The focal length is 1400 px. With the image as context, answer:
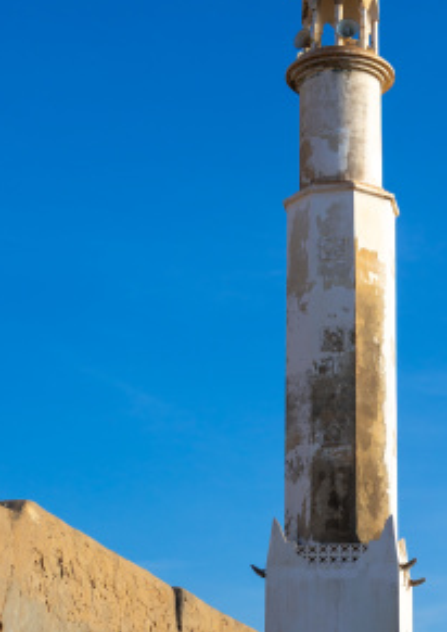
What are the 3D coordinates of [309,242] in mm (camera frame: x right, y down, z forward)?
(1578, -1348, 25692)

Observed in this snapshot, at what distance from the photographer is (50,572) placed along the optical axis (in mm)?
6827

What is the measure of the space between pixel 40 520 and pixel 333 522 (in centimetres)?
1797

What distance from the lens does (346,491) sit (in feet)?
79.8

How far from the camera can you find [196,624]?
29.2ft

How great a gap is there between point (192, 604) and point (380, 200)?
58.7ft

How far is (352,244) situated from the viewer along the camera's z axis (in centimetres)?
2533

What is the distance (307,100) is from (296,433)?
6512 mm

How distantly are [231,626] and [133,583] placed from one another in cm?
197

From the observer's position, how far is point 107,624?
293 inches

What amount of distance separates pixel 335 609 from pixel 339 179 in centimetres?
791

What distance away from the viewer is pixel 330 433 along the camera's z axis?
966 inches

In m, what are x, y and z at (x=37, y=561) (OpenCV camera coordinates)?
(-0.88, 1.17, 6.71)

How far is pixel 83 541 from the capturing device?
285 inches

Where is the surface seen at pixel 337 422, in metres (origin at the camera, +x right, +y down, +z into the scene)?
(2.01, 1.87, 24.51)

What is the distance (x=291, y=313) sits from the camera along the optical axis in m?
25.6

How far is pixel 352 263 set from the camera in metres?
25.2

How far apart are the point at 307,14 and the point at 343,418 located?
8.65 meters
